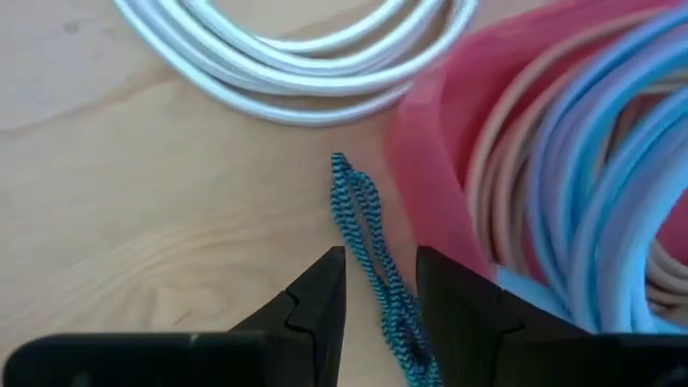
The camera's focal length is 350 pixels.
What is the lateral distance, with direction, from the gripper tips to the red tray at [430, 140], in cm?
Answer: Right by 1.9 centimetres.
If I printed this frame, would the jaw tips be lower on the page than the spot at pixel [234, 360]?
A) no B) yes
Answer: A
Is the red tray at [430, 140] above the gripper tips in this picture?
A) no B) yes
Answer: B
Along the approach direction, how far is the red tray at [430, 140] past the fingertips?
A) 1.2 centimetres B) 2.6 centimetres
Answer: B
